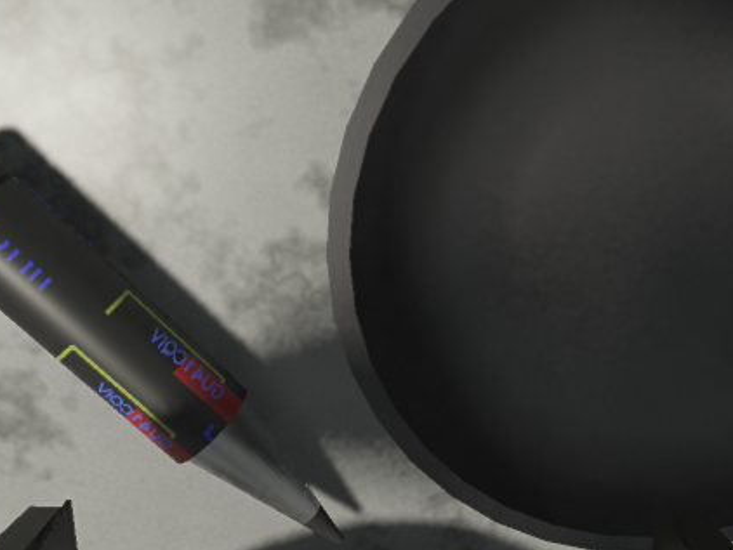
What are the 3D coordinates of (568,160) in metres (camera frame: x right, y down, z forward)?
(0.032, -0.018, 0.124)

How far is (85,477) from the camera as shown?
5.66 inches

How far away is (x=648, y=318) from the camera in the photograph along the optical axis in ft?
0.43

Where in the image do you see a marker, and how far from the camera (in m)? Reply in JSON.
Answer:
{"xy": [96, 323], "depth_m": 0.118}

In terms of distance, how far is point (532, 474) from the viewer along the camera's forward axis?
12.3 cm

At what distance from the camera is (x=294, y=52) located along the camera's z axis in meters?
0.12

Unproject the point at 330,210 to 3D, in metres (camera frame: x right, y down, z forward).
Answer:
(-0.005, -0.008, 0.101)

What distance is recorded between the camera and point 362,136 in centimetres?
9.8

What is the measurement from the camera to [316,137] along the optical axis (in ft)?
0.41

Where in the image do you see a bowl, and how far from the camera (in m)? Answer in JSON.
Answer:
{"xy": [680, 195], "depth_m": 0.126}

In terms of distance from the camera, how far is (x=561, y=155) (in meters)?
0.12

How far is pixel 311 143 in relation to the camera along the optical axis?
12.6cm
